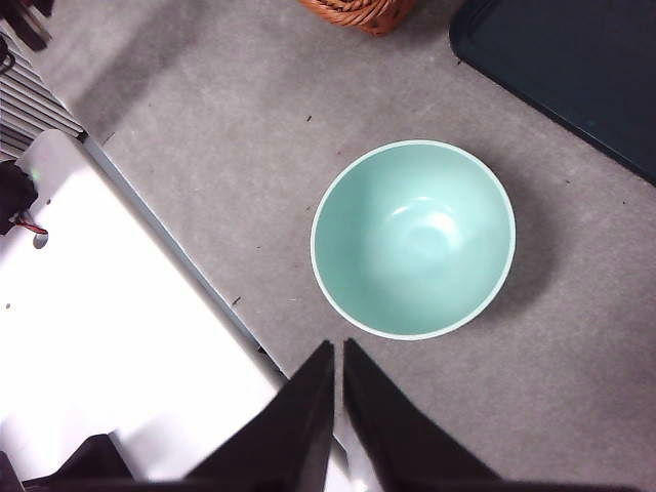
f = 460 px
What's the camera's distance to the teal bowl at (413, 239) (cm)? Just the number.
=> 32.1
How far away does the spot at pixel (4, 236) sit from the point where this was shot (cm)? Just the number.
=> 46.3
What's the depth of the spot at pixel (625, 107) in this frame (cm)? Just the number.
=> 29.5
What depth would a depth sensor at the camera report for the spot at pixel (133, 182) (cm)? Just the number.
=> 42.7
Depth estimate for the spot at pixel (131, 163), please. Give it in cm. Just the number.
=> 43.4
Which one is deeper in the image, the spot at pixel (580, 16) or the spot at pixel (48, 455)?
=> spot at pixel (48, 455)
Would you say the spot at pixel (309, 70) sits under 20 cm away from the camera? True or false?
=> false
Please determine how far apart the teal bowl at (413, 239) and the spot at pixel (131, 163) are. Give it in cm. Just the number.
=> 27.9
